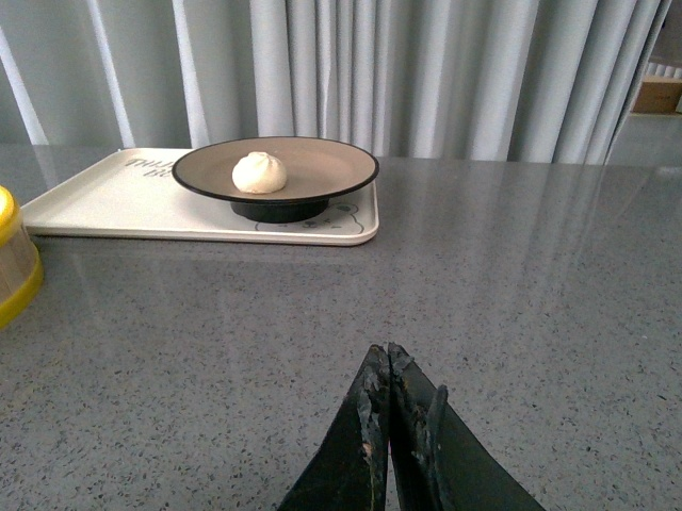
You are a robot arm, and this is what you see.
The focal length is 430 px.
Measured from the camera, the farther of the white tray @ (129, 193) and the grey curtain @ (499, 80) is the grey curtain.
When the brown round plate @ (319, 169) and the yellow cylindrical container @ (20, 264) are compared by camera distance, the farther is the brown round plate.
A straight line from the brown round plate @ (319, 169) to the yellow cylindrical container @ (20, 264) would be 330 millimeters long.
